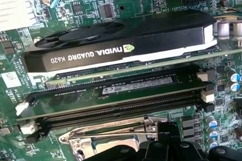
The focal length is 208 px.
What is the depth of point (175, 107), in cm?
18.0
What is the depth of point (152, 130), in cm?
19.0
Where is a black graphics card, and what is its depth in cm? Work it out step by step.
Position in the image: (120, 41)
Edges: (23, 57), (212, 28)
Span in pixels = √((212 − 23)² + (57 − 28)²) = 191 px
Actual span ≈ 8.4 cm
Distance from the camera = focal length × actual span / span in pixels = 208 × 8.4 / 191 = 9.1 cm
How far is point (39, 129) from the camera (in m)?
0.170
